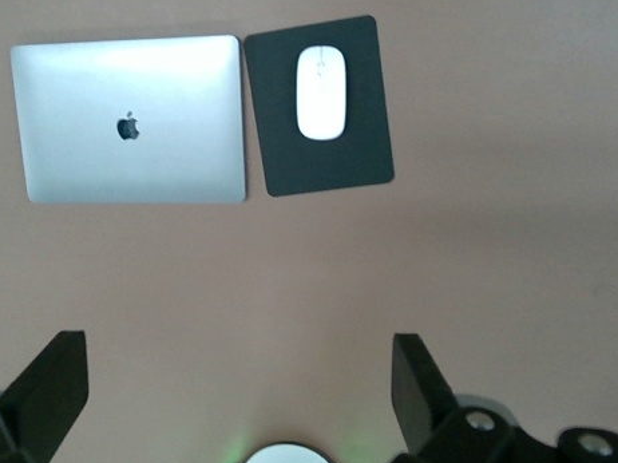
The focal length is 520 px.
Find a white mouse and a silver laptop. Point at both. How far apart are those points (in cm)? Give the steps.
White mouse: at (323, 84), depth ~ 62.9 cm
Silver laptop: at (129, 121), depth ~ 67.3 cm
Gap in the image plane ~ 25.1 cm
Depth gap = 67.3 - 62.9 = 4.4 cm
Distance = sqrt(gap in the image plane**2 + depth gap**2) = sqrt(25.1**2 + 4.4**2) = 25.5 cm
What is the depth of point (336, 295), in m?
0.693
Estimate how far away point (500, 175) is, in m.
0.640
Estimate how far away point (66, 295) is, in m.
0.739
